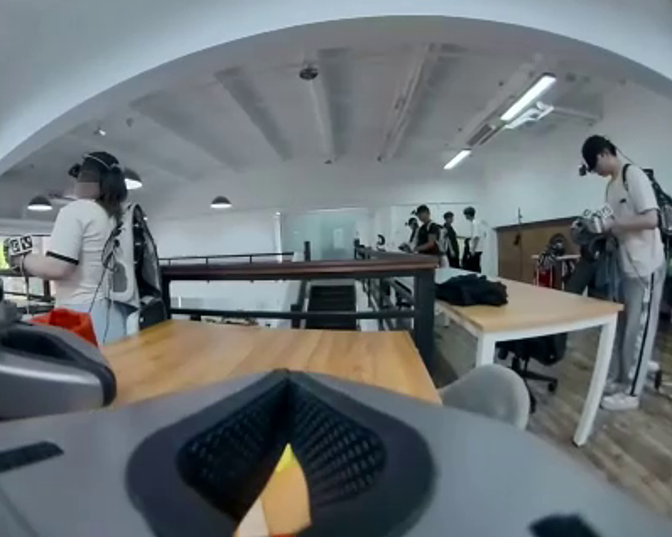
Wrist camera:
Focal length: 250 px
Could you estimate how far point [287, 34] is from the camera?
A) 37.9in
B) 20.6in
A
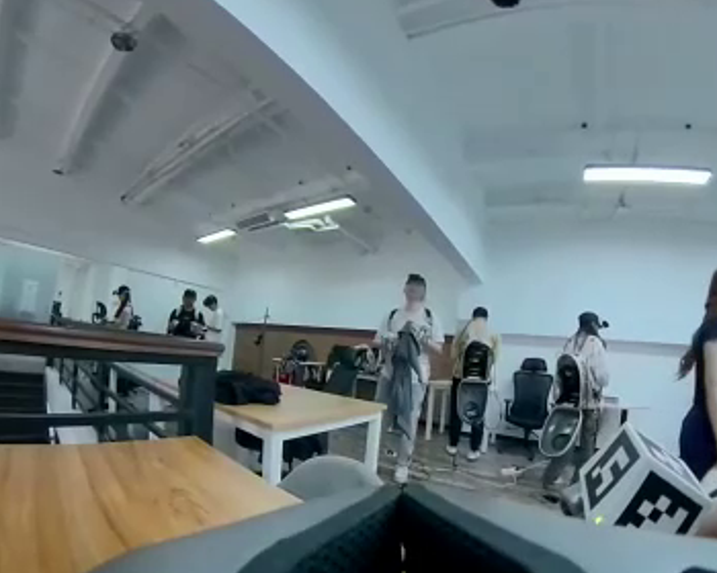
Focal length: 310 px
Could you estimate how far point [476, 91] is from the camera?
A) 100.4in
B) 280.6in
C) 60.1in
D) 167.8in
A
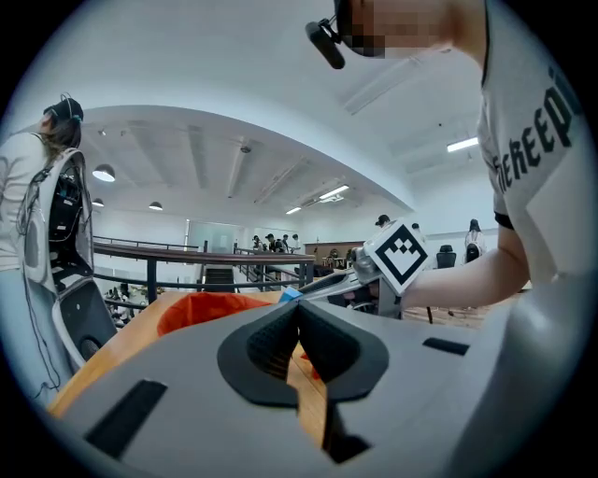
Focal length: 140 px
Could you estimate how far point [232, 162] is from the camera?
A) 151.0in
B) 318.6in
A
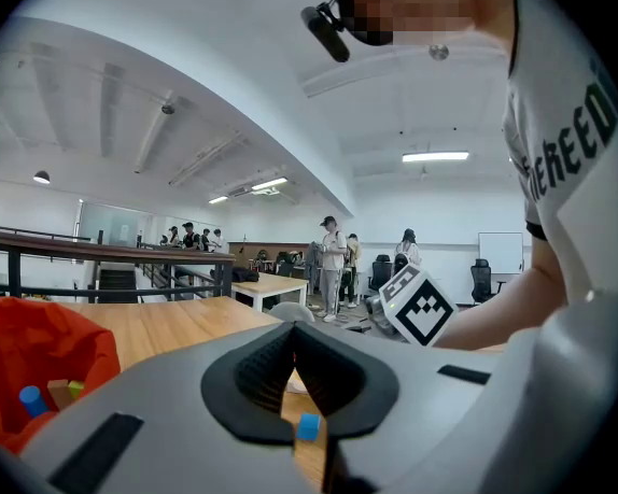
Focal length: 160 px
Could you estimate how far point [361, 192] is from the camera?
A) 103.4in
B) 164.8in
B
